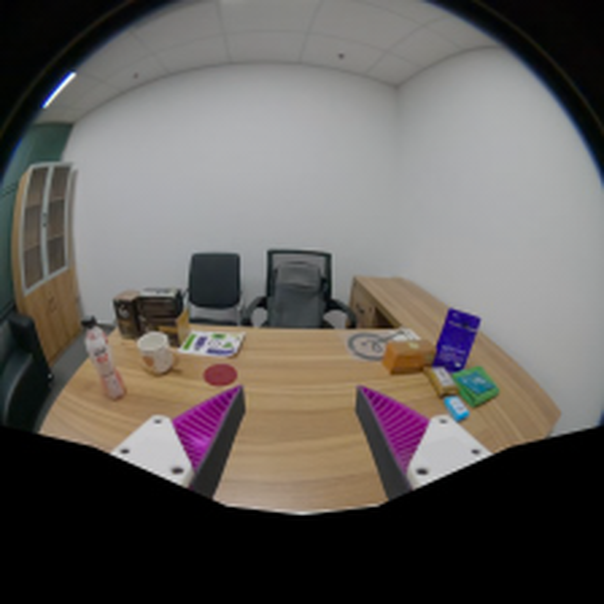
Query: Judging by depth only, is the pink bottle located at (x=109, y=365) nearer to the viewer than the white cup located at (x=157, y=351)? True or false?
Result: true
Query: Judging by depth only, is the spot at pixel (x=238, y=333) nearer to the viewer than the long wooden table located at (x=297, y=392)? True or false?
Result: false
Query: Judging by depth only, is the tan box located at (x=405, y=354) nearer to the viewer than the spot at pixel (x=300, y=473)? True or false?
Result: false
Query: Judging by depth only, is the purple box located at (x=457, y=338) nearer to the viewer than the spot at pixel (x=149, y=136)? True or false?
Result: true
